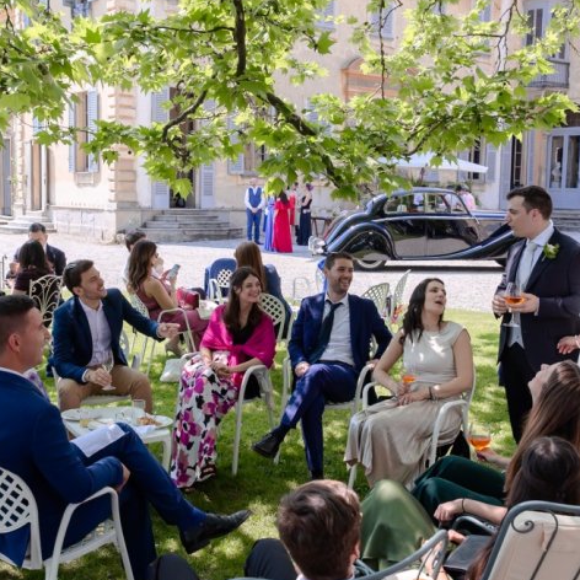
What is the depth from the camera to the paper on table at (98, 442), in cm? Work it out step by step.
Opposite edges: (79, 449), (119, 425)
Real size across the line of sight ≈ 18.9 cm
Size in the image = √((119 − 79)² + (449 − 425)²) = 47 px
Focal length ≈ 810 px
Depth = focal length × real size / size in the image = 810 × 18.9 / 47 = 325.7 cm
